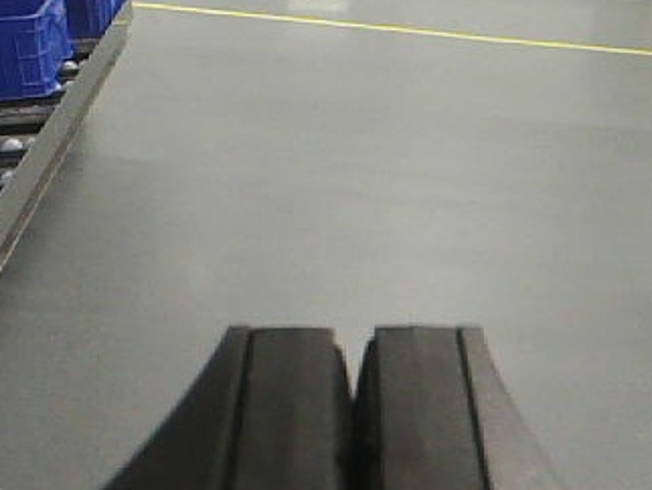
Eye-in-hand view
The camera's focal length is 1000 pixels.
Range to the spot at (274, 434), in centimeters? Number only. 9.7
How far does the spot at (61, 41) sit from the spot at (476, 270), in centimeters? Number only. 100.2
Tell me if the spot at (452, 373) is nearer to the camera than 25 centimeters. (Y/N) Y
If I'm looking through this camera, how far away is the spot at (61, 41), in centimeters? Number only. 202.6
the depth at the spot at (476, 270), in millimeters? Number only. 2152
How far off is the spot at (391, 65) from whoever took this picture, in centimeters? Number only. 346.6
